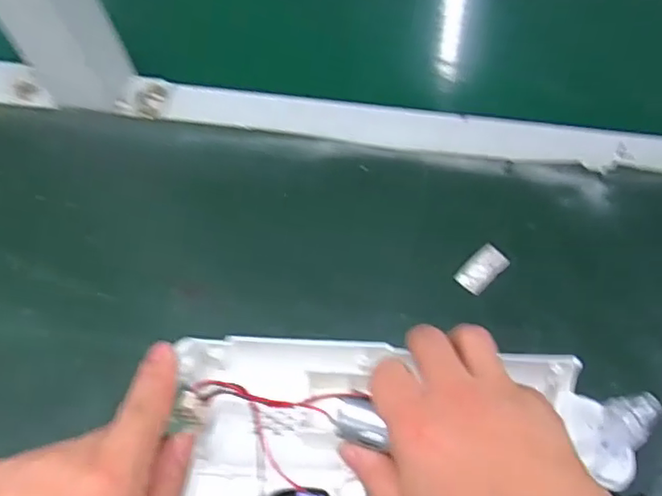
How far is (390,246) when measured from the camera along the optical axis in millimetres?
387

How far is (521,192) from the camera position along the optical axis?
38.8 centimetres

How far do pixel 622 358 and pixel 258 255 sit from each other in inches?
9.24

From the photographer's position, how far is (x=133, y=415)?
0.263m

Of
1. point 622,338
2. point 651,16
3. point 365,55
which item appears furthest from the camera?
point 365,55

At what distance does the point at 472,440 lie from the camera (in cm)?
23.0

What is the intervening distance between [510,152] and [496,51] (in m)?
0.437

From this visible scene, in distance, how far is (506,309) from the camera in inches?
14.11

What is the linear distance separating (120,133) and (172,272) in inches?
4.20

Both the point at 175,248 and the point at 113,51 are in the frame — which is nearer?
the point at 175,248

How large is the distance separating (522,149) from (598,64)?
0.369 m

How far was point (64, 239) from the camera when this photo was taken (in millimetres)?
398

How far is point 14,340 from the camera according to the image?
375 millimetres

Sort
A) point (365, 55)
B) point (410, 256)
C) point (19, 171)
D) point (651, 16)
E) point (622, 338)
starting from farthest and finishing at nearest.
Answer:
point (365, 55) > point (651, 16) > point (19, 171) > point (410, 256) > point (622, 338)

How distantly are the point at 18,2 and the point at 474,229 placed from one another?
288 millimetres

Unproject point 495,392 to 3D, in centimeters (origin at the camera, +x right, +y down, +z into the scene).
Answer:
(7.1, 6.2, 24.3)

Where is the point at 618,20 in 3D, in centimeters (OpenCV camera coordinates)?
(33.2, -26.0, 68.0)

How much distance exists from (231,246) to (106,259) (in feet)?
0.235

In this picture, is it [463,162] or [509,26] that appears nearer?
[463,162]

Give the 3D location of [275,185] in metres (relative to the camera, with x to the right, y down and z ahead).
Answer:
(-0.033, -0.038, 0.416)

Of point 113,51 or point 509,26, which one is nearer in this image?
point 113,51

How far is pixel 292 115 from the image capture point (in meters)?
0.447

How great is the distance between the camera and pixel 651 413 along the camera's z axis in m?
0.258
